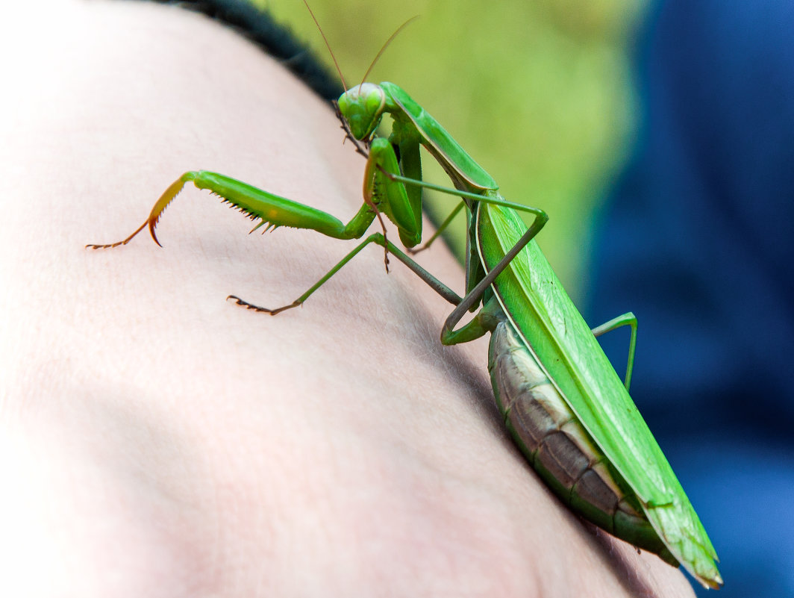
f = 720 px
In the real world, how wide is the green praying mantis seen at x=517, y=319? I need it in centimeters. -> 1.4 cm
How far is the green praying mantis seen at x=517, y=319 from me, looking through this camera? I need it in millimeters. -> 82 mm
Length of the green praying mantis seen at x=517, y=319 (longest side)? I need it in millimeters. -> 72 mm
